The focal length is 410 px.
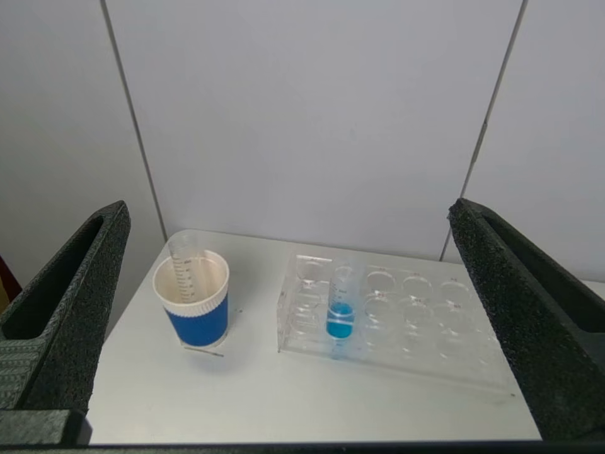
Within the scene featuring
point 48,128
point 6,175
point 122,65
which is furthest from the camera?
point 6,175

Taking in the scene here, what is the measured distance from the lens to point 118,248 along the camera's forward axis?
0.108 metres

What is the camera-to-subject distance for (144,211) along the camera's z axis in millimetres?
637

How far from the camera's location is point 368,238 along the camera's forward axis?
22.78 inches

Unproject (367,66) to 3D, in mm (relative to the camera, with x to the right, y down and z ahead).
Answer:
(67, -167, 429)

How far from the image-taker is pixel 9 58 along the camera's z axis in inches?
18.98

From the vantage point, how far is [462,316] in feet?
1.628

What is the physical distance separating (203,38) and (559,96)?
36.8cm

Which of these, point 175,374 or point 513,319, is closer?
point 513,319

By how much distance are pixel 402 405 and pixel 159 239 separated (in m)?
0.460

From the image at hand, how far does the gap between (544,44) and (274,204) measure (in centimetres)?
34.5

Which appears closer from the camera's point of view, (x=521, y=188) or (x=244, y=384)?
(x=244, y=384)

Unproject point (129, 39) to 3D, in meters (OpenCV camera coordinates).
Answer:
(-0.199, -0.216, 0.446)

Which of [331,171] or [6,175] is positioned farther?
[6,175]

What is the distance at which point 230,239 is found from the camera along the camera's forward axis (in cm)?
62.3

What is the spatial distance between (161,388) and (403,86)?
413 millimetres

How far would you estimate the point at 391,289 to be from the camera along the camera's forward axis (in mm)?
529

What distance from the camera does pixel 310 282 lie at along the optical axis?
1.721 feet

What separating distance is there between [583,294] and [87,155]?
24.74 inches

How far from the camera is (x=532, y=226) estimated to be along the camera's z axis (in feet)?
1.713

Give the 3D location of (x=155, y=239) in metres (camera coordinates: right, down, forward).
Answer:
(-0.255, 0.022, 0.682)

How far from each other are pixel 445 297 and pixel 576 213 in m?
0.176

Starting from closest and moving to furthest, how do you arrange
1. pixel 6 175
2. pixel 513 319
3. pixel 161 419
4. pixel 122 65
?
1. pixel 513 319
2. pixel 161 419
3. pixel 122 65
4. pixel 6 175
